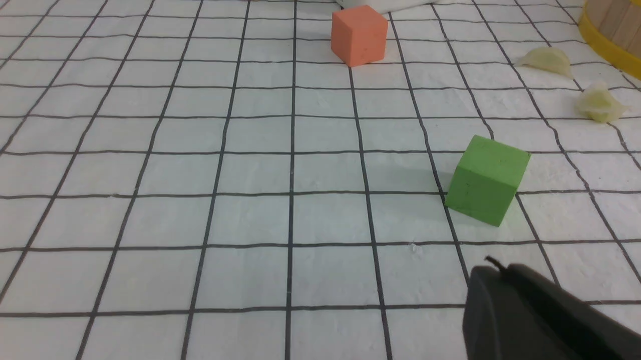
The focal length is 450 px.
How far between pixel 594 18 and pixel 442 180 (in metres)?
0.28

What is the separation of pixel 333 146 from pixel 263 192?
2.59 inches

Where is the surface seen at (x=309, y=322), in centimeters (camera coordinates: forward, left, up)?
(23.0, 0.7, -7.0)

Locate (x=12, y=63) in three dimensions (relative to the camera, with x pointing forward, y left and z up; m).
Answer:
(0.385, 0.264, 0.104)

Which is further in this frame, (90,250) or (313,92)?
(313,92)

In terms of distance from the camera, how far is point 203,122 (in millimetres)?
339

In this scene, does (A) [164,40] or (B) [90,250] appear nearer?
(B) [90,250]

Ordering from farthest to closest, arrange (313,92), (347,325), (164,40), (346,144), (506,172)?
(164,40), (313,92), (346,144), (506,172), (347,325)

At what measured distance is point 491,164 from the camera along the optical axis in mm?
267

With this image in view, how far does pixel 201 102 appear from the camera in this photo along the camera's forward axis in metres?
0.36

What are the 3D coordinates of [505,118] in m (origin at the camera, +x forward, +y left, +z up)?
(0.360, -0.144, 0.053)

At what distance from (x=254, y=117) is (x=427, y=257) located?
0.17 m

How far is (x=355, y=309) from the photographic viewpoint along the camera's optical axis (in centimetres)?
23.7

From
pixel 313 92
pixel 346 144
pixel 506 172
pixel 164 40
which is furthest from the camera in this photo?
pixel 164 40

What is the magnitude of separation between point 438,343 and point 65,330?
183 millimetres

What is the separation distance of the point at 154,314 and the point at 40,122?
0.19 metres

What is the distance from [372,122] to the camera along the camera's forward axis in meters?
0.35

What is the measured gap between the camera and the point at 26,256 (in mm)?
250

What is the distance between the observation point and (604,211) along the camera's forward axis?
0.968 feet

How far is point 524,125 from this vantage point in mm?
355

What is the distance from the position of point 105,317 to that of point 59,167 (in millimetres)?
124

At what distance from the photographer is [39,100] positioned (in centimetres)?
35.0

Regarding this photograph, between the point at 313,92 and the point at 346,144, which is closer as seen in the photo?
the point at 346,144
